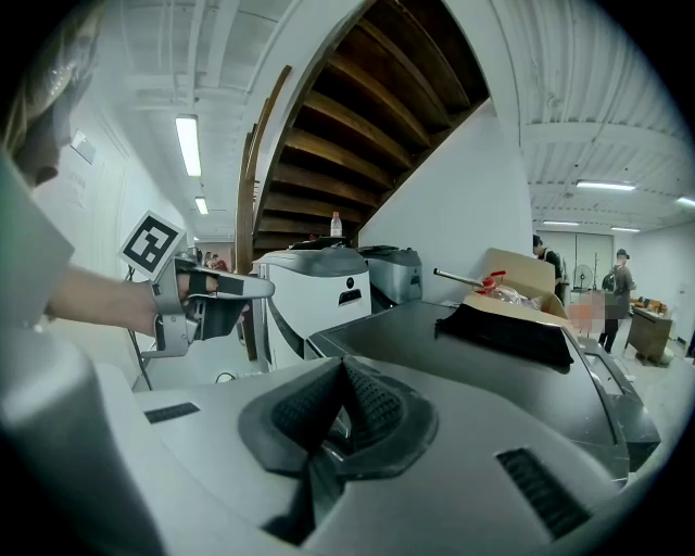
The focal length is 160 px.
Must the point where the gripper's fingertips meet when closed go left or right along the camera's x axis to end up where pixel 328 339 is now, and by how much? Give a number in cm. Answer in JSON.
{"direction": "left", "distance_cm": 3.6}

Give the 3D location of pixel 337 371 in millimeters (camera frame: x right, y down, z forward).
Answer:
(-6, 62, 97)

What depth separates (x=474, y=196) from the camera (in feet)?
3.609

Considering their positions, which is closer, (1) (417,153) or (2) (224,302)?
(2) (224,302)

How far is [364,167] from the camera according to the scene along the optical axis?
127.8cm

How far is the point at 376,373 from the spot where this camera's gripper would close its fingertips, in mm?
32

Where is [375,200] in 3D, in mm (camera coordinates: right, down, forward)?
(315, -845, 1721)

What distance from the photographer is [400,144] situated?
1227 mm

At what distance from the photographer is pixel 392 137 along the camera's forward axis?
1140mm

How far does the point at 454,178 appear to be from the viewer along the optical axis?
1.175m

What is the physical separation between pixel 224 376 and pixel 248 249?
1066 millimetres

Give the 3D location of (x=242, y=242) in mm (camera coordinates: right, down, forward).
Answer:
(-949, -302, 1331)

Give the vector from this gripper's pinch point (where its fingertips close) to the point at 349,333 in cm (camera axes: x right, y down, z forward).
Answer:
(1.2, 9.3, 29.1)

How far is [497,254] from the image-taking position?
1.010 meters

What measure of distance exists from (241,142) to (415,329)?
2823 mm

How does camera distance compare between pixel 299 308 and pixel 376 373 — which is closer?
pixel 376 373

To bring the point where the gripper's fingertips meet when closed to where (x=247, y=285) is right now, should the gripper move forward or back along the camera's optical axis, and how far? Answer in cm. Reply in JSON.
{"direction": "forward", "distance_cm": 8.1}

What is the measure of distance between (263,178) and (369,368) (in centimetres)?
139.3

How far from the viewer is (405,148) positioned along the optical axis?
1.267 metres

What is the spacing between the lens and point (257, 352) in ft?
3.148

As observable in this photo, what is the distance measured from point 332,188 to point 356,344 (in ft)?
4.559

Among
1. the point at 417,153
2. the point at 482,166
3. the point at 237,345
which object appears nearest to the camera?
the point at 482,166

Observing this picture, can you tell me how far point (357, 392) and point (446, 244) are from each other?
5.199 feet

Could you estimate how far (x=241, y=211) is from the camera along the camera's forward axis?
129.0cm

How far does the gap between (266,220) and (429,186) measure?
1.585 metres

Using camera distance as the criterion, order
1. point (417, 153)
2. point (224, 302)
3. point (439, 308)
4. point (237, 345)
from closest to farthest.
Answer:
point (224, 302) → point (439, 308) → point (417, 153) → point (237, 345)

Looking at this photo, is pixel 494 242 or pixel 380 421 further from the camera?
pixel 494 242
